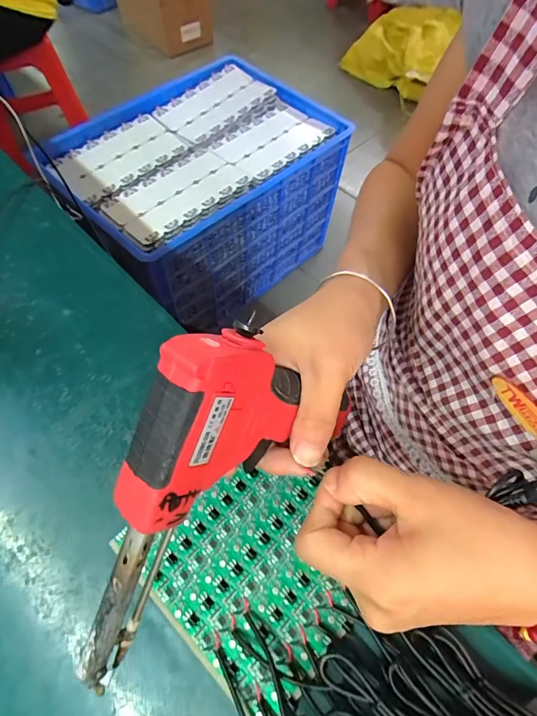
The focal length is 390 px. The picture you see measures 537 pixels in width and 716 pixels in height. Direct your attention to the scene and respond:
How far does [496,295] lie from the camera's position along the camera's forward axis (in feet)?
0.661

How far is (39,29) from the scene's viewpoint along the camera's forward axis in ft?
3.415

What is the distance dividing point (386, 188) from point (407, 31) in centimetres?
196.7

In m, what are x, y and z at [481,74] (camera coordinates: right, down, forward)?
(0.107, -0.143, 0.195)

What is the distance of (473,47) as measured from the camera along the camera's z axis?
0.245m

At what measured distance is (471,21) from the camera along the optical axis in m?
0.241

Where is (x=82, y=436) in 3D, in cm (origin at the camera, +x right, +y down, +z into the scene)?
(-14.8, 6.3, 31.0)

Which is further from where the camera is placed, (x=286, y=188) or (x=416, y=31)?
(x=416, y=31)

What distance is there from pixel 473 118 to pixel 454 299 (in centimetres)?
9.6

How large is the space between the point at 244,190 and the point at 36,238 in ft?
1.862

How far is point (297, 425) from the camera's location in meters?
0.211

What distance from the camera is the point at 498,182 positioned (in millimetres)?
189

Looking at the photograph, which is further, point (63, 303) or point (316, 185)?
point (316, 185)

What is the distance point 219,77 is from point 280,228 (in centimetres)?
44.4

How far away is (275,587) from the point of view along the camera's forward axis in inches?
10.37

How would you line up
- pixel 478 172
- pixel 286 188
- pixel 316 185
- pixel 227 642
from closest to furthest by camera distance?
pixel 478 172 → pixel 227 642 → pixel 286 188 → pixel 316 185

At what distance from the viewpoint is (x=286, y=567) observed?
0.268 meters

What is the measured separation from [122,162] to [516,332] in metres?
0.963

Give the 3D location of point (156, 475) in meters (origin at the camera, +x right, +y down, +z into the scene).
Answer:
(-0.045, 0.047, 0.155)

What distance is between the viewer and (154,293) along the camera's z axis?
2.804 ft

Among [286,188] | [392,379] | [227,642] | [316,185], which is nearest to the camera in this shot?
[227,642]

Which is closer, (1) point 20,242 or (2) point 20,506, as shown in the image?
(2) point 20,506

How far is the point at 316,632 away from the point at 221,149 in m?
0.981
